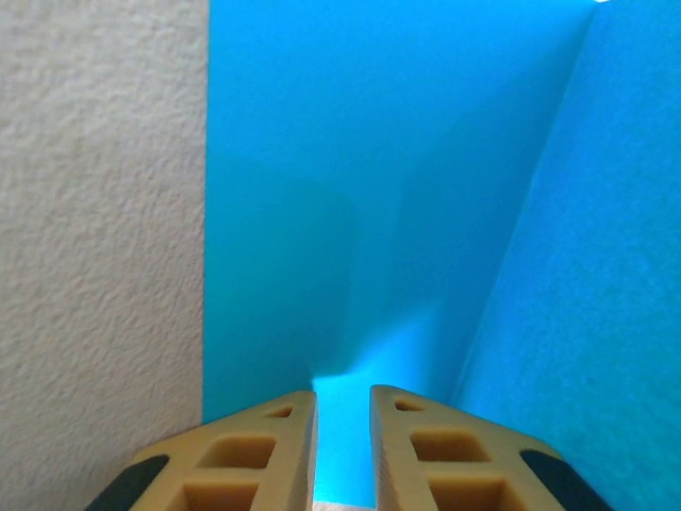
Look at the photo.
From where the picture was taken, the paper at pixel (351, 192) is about 6.8 cm away.
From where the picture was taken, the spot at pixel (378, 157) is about 6.6 cm away.
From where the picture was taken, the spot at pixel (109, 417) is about 6.0 cm away.
